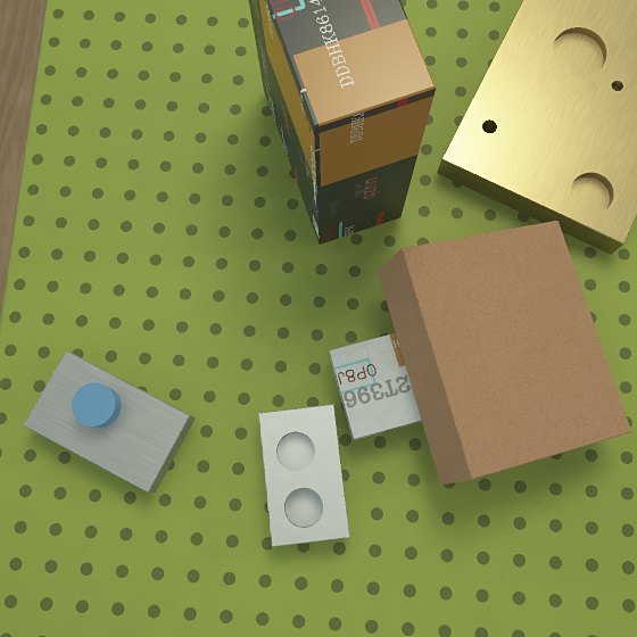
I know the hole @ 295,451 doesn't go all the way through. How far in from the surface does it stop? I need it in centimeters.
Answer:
0.7 centimetres
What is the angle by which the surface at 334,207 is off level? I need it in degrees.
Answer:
90°
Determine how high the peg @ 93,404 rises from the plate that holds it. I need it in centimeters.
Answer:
1.3 centimetres
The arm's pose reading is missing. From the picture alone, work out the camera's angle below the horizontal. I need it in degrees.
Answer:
79°
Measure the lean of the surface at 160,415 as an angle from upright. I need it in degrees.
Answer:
90°
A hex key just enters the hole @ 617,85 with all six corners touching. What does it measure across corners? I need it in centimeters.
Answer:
0.7 centimetres
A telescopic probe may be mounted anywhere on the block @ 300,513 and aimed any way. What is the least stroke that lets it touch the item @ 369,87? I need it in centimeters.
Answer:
10.1 centimetres
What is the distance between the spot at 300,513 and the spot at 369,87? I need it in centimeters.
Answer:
24.2 centimetres
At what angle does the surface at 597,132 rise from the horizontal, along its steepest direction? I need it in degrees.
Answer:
0°
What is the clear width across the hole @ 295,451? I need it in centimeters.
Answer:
2.2 centimetres
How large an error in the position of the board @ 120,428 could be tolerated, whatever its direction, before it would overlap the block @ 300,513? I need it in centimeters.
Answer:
3.9 centimetres
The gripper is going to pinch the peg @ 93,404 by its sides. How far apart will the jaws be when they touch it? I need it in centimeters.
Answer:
2.4 centimetres
